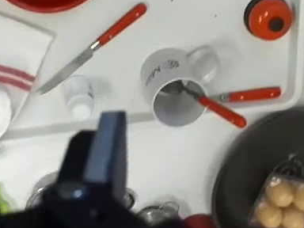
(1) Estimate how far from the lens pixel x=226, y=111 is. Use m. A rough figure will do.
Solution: It's 0.84m away.
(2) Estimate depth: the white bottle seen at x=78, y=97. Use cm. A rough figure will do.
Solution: It's roughly 87cm from the lens.
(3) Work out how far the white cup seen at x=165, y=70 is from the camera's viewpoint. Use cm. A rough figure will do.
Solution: I'd estimate 85cm.
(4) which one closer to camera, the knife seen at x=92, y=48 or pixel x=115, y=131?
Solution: pixel x=115, y=131
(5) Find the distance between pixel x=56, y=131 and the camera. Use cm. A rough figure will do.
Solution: I'd estimate 91cm.
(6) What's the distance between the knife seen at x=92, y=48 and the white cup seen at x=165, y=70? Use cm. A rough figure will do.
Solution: The distance is about 11cm.
